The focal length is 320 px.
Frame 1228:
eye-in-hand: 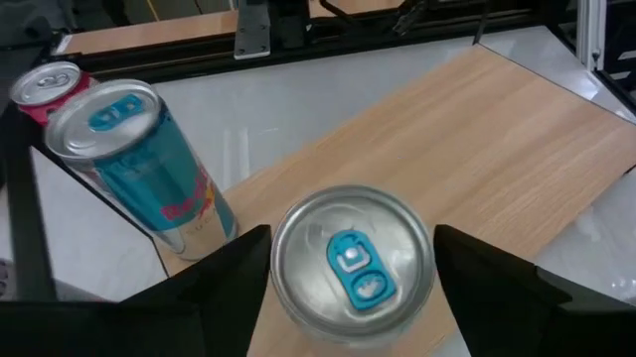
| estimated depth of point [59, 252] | 32.0 centimeters. |
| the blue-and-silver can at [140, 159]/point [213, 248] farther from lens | Point [213, 248]. |
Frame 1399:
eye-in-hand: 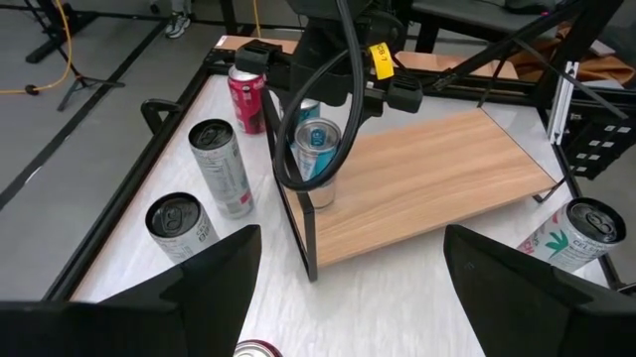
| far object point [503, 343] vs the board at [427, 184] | The board at [427, 184]. |
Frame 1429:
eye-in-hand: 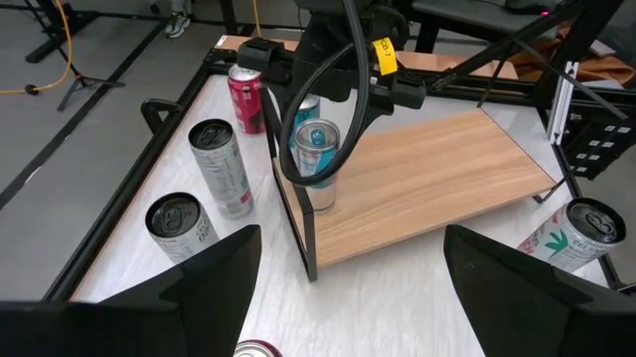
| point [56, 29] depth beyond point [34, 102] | 37.4 centimeters. |
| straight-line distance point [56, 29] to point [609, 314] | 336.4 centimeters. |
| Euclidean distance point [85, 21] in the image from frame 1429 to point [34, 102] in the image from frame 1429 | 106.2 centimeters. |
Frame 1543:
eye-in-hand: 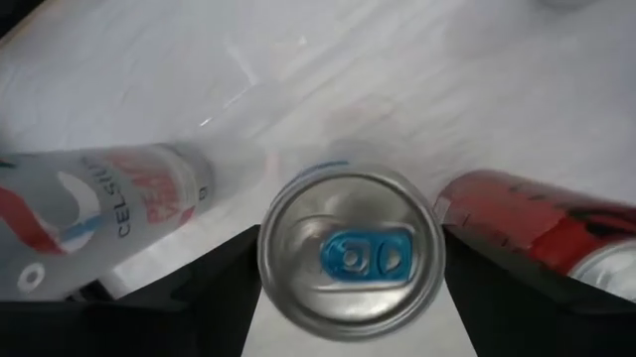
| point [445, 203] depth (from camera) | 20.3 centimeters. |
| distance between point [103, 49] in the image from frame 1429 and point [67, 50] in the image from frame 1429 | 22.4 centimeters. |
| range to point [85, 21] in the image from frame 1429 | 268.9 centimeters. |
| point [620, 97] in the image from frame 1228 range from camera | 37.5 centimeters. |
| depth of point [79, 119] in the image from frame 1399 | 196.4 centimeters. |
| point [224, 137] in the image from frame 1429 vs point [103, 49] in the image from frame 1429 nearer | Point [224, 137] in the image from frame 1429. |
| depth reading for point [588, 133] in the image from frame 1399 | 70.0 centimeters. |
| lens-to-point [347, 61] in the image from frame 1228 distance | 45.3 centimeters. |
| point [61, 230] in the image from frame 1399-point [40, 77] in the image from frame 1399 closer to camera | Point [61, 230] in the image from frame 1399. |
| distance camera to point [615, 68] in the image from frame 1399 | 93.4 centimeters. |
